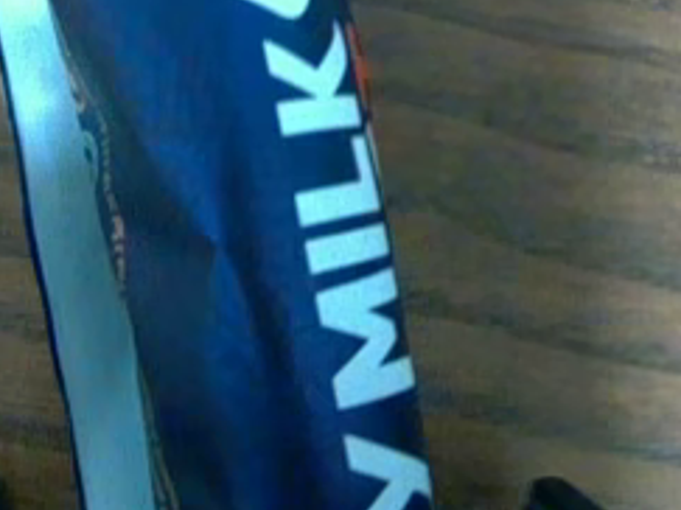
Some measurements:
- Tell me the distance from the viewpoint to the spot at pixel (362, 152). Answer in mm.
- Approximately 78 millimeters.
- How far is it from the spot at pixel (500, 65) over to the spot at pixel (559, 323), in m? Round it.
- 0.03 meters
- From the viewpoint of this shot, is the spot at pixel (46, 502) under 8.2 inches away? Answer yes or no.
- yes
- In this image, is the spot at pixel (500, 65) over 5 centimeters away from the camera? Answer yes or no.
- yes
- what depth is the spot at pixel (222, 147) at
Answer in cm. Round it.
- Roughly 7 centimeters from the viewpoint.
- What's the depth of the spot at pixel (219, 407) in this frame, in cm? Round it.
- Close to 7 centimeters.
